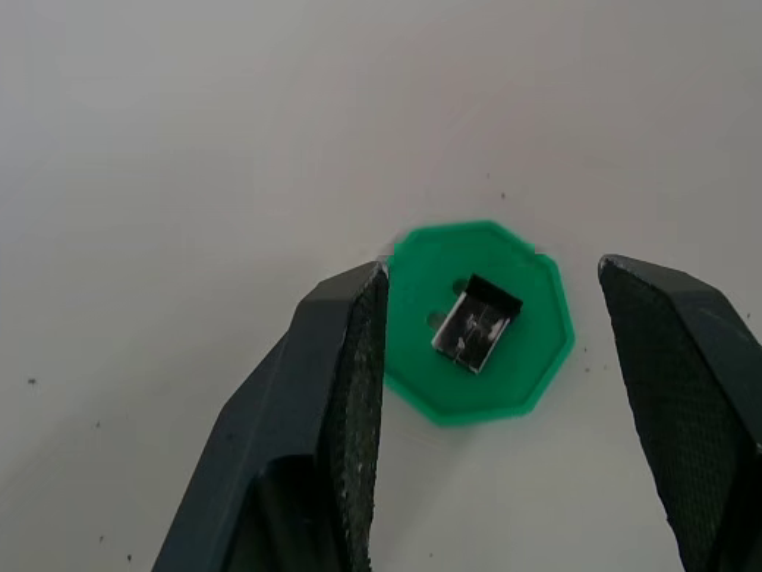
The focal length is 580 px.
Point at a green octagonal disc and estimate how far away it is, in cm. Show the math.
Position in the image: (433, 263)
Opposite edges: (479, 222), (479, 420)
Span in the image = 420 − 222 = 198 px
Actual span ≈ 4.7 cm
Depth = focal length × actual span / span in the image = 580 × 4.7 / 198 = 13.8 cm
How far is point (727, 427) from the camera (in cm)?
6.1
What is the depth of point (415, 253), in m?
0.14
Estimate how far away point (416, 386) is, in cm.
12.2
